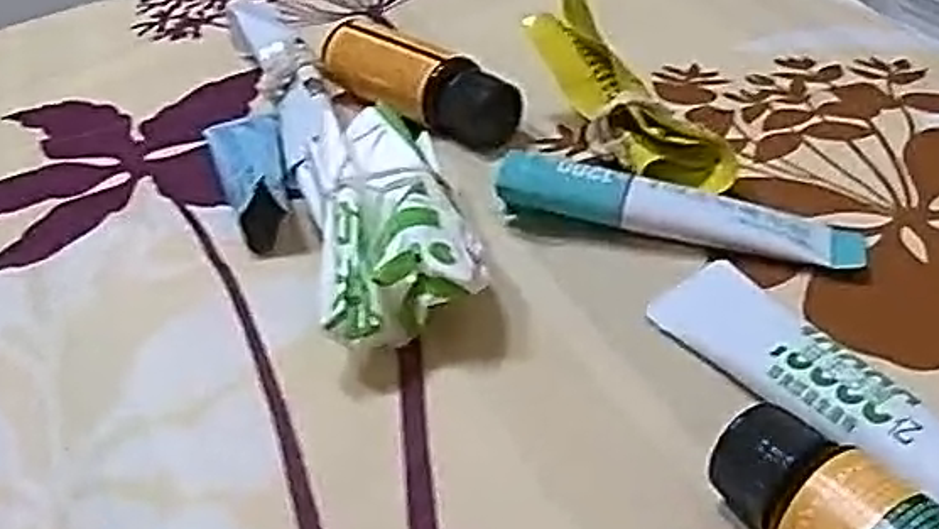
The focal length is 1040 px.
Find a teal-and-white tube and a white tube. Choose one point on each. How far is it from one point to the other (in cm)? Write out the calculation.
Teal-and-white tube: at (679, 215), depth: about 23.7 cm
White tube: at (840, 384), depth: about 18.7 cm
Offset across the image: about 4.5 cm
Depth offset = 23.7 - 18.7 = 5.0 cm
Distance = sqrt(offset across the image^2 + depth offset^2) = sqrt(4.5^2 + 5.0^2) = 6.7 cm
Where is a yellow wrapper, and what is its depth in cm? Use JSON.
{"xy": [629, 97], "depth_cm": 26.7}
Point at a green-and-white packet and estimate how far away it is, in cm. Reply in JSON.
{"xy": [392, 249], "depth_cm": 20.3}
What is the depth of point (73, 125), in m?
0.312
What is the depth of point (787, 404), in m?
0.192
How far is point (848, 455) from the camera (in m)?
0.162
